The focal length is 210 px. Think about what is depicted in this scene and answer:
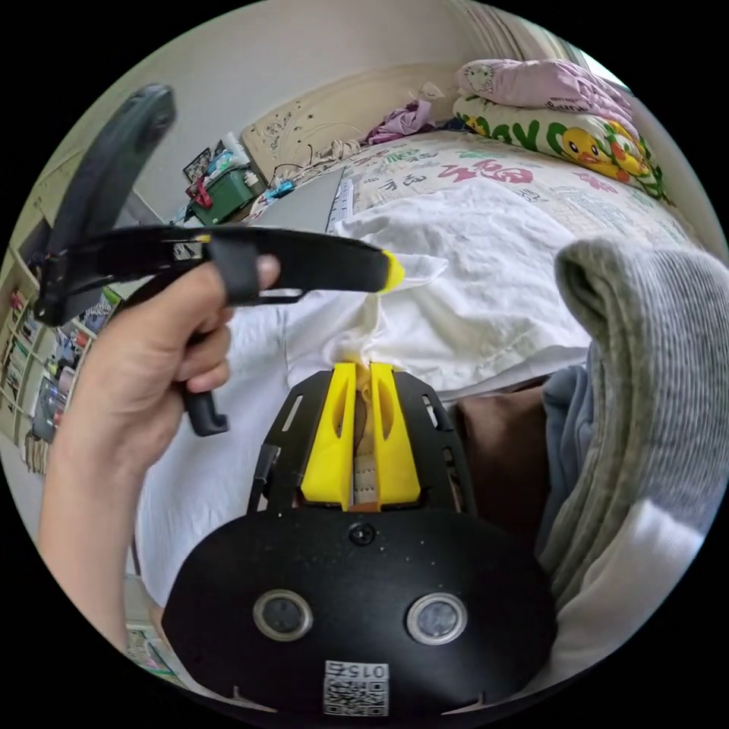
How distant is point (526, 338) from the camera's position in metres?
0.112

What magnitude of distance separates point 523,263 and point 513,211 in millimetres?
107

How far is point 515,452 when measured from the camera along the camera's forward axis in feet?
0.304

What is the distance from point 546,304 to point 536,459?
0.400 feet

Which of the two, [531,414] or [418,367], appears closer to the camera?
[531,414]

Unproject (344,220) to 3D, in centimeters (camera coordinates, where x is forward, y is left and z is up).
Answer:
(32.3, 3.8, 26.6)

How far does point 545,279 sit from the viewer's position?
13.9 centimetres

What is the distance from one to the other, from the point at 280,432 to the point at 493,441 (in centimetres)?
10.7

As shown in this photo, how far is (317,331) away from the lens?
225 millimetres

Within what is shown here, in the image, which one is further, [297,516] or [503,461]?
[503,461]

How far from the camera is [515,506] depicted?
0.264 ft

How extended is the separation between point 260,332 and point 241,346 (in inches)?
1.49

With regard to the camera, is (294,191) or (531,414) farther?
(294,191)

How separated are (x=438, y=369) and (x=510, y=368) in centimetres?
5.0

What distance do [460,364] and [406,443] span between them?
0.297 ft

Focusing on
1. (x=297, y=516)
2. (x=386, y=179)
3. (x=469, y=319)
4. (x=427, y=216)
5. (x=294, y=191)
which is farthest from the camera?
(x=294, y=191)

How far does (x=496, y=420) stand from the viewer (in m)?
0.107

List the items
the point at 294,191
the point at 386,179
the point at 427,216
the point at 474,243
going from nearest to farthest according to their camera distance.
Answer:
the point at 474,243 < the point at 427,216 < the point at 386,179 < the point at 294,191

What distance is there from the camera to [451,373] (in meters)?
0.141

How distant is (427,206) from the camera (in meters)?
0.237

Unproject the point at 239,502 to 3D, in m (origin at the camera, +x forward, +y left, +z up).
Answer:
(0.173, 0.129, -0.133)

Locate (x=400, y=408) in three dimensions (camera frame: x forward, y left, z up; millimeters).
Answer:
(88, -14, -15)

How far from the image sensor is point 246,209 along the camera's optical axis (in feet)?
3.904
